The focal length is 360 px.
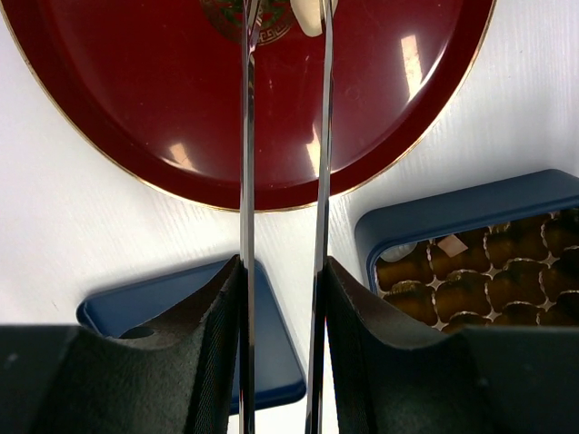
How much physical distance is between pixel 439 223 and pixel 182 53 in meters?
0.217

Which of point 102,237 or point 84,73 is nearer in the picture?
point 84,73

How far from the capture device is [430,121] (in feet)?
0.807

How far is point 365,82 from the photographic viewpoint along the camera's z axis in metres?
0.255

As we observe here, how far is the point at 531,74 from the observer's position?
0.256 m

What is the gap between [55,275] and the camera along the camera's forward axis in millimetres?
327

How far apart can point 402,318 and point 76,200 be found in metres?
0.297

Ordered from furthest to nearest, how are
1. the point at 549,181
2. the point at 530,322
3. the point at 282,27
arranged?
1. the point at 530,322
2. the point at 549,181
3. the point at 282,27

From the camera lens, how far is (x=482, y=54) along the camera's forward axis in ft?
0.823

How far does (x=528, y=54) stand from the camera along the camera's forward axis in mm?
251

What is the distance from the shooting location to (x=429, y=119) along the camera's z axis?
9.73 inches

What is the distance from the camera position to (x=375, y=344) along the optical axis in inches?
2.20

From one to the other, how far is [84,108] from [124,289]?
0.164m

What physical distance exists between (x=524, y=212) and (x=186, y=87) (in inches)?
9.94

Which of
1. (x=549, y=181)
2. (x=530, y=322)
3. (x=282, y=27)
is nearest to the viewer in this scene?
(x=282, y=27)

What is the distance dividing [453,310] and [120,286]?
0.980 ft

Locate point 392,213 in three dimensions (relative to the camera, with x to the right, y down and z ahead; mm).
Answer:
(82, -2, 284)

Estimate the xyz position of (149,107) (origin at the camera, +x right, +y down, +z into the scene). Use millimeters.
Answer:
(-103, -81, 263)

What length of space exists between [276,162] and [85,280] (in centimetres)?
21.1

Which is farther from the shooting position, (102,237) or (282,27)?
(102,237)

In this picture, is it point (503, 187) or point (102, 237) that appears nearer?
point (503, 187)

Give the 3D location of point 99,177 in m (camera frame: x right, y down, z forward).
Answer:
(-0.154, -0.032, 0.288)

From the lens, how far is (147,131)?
27.0 cm
